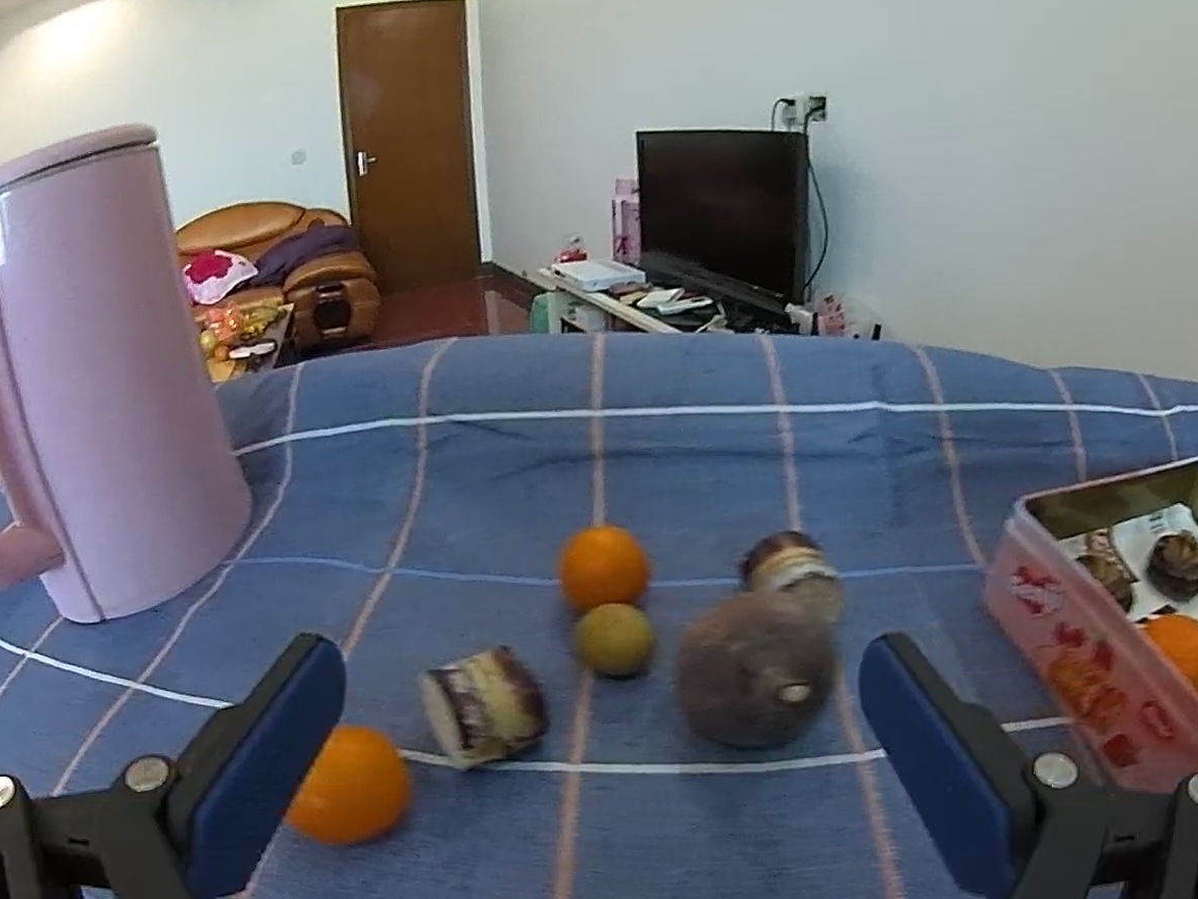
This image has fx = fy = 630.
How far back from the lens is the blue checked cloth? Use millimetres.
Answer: 140 millimeters
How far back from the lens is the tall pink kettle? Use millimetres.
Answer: 192 millimeters
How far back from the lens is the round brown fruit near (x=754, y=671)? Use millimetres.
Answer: 164 millimeters
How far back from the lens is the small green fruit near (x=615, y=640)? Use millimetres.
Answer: 204 millimeters
